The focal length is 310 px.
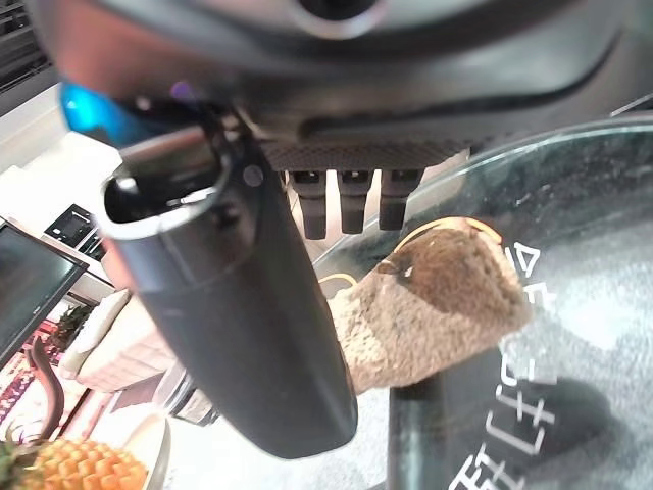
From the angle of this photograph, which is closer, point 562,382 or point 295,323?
point 295,323

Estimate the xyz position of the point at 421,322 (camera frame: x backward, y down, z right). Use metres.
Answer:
(-0.122, 0.027, 0.038)

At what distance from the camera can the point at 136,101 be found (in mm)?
48

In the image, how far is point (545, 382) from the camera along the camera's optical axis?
13.5 centimetres

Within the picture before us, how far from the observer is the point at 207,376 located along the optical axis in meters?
0.07

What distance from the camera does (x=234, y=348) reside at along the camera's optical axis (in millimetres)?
61

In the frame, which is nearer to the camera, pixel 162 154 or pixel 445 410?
pixel 162 154

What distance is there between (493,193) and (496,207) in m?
0.02

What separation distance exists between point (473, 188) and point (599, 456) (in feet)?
0.62

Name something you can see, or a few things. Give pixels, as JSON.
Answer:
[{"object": "cloth", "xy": [439, 307]}]

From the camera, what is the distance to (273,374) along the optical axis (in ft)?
0.22

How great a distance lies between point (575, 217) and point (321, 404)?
0.17 metres

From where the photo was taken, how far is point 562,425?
12.2cm

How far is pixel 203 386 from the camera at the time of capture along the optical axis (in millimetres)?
70

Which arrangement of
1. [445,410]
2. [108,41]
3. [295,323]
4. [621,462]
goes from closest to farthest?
[108,41] → [295,323] → [621,462] → [445,410]

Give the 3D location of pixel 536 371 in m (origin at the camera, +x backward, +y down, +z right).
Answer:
(-0.140, 0.053, 0.095)

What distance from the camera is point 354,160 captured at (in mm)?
77

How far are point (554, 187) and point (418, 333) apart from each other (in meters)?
0.14
